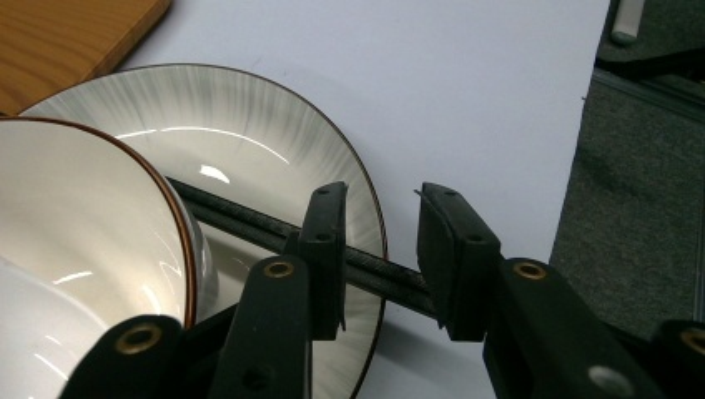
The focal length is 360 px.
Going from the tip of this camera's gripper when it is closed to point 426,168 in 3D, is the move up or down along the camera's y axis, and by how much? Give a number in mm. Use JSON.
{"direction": "up", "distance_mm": 22}

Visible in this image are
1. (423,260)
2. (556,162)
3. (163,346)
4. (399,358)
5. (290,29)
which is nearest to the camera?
(163,346)

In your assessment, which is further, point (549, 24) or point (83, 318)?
point (549, 24)

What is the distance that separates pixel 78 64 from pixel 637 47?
4.378ft

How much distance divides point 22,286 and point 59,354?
0.025 m

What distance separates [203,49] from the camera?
0.205 metres

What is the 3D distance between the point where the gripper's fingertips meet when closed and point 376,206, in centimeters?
2.3

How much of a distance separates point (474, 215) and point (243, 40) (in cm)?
17.9

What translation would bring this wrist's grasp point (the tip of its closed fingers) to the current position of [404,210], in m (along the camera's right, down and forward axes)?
(0.016, -0.001, 0.057)

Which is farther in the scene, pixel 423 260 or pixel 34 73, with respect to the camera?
pixel 34 73

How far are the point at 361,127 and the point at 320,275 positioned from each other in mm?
123

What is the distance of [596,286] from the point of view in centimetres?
77.0

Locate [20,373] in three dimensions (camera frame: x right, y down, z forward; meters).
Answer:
(-0.103, 0.054, 0.113)

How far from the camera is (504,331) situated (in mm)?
69

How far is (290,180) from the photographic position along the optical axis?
0.160 meters

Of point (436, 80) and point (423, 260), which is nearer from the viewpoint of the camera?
point (423, 260)

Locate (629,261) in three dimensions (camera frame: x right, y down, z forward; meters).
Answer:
(0.615, 0.139, 0.795)

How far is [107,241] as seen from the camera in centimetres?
13.6

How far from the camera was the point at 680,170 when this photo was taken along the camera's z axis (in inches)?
34.80

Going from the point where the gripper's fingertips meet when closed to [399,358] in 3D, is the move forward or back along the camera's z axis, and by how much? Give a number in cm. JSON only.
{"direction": "forward", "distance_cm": 3.3}

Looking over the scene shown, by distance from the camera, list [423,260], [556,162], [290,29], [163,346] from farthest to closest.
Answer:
[290,29]
[556,162]
[423,260]
[163,346]

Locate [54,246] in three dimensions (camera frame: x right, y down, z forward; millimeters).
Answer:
(-107, 17, 129)

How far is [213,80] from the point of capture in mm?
164

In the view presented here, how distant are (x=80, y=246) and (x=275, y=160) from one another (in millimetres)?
81

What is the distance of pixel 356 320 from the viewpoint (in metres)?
0.125

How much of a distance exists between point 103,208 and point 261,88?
0.257 ft

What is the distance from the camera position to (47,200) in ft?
0.398
